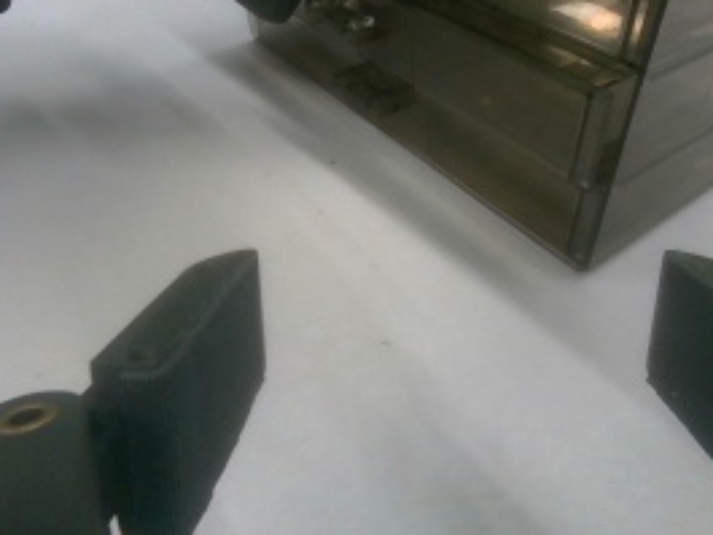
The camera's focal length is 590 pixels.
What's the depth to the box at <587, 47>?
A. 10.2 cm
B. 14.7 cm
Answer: B. 14.7 cm
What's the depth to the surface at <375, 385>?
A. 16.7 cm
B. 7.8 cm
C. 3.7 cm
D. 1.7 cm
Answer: A. 16.7 cm
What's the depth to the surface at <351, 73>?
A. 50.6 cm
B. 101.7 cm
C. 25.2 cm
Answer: C. 25.2 cm
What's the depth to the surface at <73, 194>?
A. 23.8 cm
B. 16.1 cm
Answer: A. 23.8 cm
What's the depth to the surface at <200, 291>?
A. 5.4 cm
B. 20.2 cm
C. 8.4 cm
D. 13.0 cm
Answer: C. 8.4 cm
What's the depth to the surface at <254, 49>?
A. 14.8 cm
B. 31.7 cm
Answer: B. 31.7 cm
